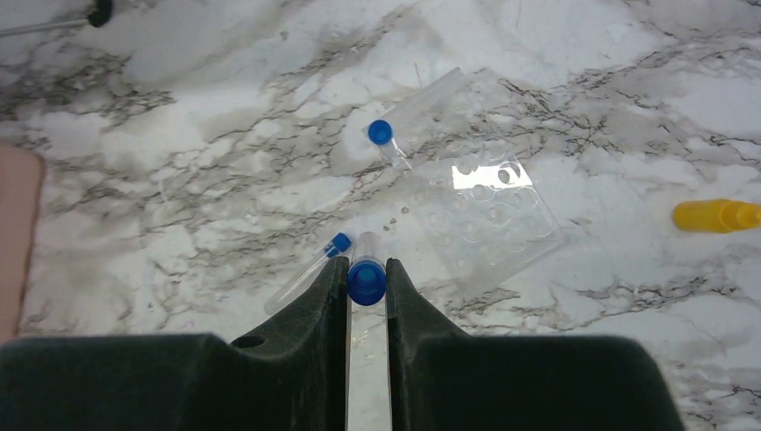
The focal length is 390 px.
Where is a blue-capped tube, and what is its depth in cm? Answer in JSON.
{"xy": [339, 244], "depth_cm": 28.6}
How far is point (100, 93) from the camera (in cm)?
32.4
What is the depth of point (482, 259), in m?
0.281
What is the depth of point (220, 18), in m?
0.309
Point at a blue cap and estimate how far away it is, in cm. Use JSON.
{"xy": [365, 273], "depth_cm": 12.8}
